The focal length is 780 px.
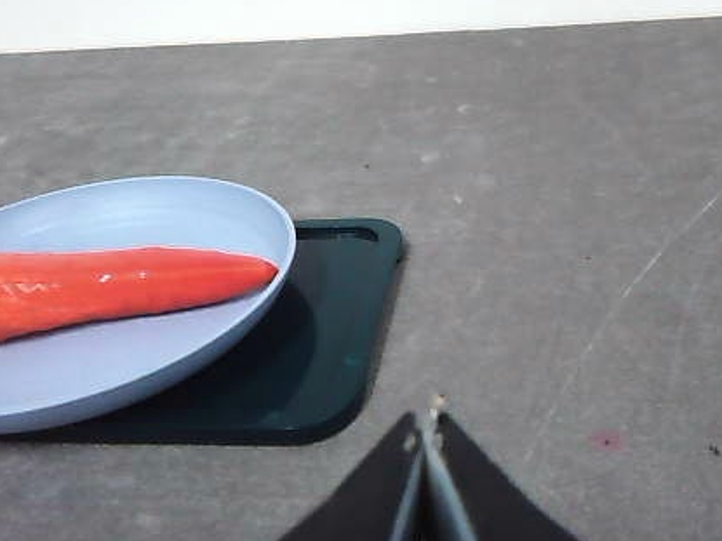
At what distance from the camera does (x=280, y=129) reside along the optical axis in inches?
22.90

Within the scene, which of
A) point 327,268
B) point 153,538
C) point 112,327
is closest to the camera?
point 153,538

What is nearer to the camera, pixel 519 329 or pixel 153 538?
pixel 153 538

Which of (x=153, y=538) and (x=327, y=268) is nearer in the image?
(x=153, y=538)

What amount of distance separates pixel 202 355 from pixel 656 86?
417 millimetres

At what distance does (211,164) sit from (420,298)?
0.226 metres

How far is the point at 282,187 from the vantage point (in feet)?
1.641

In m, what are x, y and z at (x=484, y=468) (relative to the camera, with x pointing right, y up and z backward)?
(0.017, -0.027, -0.106)

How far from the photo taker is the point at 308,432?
302 millimetres

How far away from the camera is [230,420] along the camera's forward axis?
12.28 inches

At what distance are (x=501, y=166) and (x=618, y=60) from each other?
0.211 m

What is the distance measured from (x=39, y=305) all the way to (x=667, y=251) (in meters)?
0.295

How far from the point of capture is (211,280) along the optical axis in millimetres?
364

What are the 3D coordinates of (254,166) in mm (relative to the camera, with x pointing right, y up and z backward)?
(-70, 70, -532)

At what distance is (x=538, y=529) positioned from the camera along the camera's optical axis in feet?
0.289

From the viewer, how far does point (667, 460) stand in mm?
272

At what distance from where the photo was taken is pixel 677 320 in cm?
33.6

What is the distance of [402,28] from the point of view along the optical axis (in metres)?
0.749

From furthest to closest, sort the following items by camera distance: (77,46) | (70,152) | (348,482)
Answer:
(77,46)
(70,152)
(348,482)

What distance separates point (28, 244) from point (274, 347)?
16.6cm

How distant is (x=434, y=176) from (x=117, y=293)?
211mm

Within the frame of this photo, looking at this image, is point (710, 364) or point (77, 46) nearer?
point (710, 364)

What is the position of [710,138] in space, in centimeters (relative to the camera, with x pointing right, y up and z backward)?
(22.2, 8.4, -48.5)
